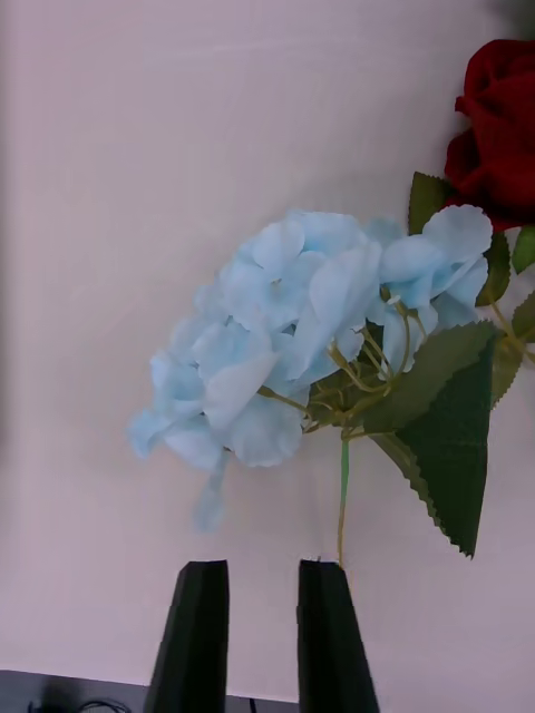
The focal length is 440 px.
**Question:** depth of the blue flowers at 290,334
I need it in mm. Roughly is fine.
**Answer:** The blue flowers at 290,334 appear at a camera distance of 167 mm.

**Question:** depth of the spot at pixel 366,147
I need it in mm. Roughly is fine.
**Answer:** The spot at pixel 366,147 appears at a camera distance of 207 mm.

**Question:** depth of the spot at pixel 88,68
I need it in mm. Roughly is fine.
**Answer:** The spot at pixel 88,68 appears at a camera distance of 198 mm.

